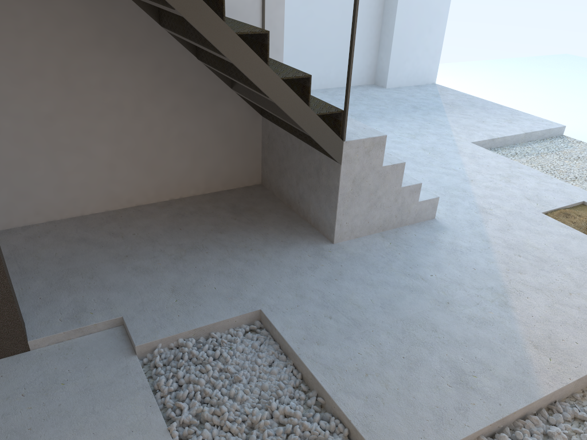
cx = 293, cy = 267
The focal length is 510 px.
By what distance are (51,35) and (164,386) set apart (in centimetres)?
226

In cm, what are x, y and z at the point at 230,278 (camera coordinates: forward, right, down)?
(311, -39, 6)

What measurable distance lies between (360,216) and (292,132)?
2.58 feet

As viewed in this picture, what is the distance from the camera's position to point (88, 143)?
350 centimetres

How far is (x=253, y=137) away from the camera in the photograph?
4097mm

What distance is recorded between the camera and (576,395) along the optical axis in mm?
2526

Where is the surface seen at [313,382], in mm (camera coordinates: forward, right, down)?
(2461, 96, 558)

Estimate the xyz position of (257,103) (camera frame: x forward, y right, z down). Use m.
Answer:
(3.47, -0.25, -1.13)

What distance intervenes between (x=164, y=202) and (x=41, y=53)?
1293 millimetres

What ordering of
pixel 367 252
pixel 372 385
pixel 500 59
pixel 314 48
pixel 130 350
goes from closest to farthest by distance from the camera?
pixel 372 385 → pixel 130 350 → pixel 367 252 → pixel 314 48 → pixel 500 59

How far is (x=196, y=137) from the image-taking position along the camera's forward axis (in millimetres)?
3862

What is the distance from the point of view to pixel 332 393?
7.69ft

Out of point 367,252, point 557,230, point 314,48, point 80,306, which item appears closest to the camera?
point 80,306

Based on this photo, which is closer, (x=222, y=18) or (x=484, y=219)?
(x=222, y=18)

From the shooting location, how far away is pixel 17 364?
2501mm

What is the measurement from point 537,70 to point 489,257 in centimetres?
1200

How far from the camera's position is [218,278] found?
310 cm

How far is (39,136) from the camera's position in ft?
10.9

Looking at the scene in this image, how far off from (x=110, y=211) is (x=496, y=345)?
9.26ft

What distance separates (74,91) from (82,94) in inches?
2.0

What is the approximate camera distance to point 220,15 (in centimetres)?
247

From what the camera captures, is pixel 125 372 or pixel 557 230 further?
pixel 557 230

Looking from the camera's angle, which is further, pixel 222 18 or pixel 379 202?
pixel 379 202
